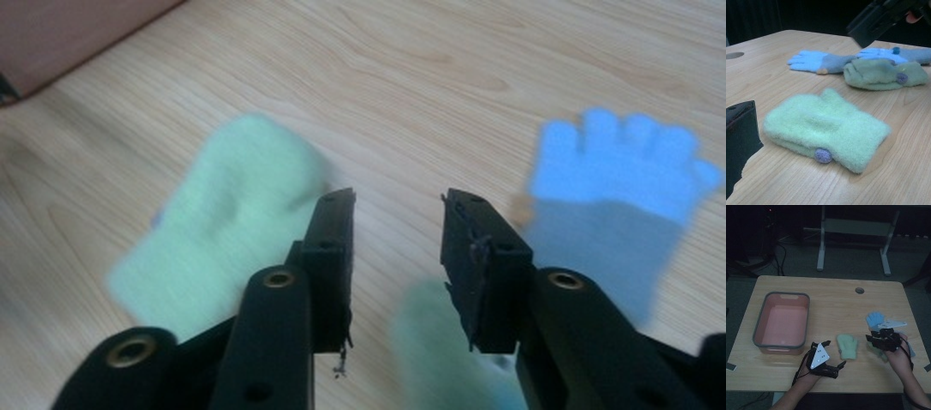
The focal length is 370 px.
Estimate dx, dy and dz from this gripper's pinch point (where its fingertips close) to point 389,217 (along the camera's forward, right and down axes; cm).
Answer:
(7.7, 0.5, -0.2)

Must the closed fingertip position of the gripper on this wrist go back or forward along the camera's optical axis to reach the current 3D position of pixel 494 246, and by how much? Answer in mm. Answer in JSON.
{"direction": "back", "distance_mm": 38}

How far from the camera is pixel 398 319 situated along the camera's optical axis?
165 millimetres

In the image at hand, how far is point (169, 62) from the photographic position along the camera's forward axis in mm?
249

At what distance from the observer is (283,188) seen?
0.171m

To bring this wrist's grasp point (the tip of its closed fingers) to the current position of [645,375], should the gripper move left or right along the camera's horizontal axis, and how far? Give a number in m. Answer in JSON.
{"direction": "right", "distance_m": 0.029}

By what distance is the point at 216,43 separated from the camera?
0.847 ft

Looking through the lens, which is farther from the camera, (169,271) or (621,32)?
(621,32)

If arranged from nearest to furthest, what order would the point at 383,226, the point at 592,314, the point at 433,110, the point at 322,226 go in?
the point at 592,314 → the point at 322,226 → the point at 383,226 → the point at 433,110

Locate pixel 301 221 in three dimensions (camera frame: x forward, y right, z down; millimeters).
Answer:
(163, -27, 7)

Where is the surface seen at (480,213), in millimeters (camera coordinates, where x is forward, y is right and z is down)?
(88, 28, 2)

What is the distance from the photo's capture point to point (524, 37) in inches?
10.11

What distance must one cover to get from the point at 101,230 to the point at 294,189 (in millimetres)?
106

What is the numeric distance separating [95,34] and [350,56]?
0.555 feet

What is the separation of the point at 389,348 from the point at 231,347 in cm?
11.5

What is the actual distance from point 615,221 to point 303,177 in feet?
0.482

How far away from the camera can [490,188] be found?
0.197 meters

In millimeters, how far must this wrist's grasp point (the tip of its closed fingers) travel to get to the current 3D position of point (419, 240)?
74

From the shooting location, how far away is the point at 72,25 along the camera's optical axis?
23.1 cm

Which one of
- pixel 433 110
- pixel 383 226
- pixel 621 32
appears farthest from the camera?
pixel 621 32

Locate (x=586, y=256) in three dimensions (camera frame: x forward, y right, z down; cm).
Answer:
(16.0, 9.7, 2.2)

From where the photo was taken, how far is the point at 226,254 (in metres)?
0.160

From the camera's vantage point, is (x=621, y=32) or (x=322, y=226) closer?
(x=322, y=226)

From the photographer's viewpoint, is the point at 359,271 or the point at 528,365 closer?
the point at 528,365

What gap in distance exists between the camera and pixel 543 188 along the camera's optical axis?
0.188 meters

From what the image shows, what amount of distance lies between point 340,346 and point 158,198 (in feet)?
0.520

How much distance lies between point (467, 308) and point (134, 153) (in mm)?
208
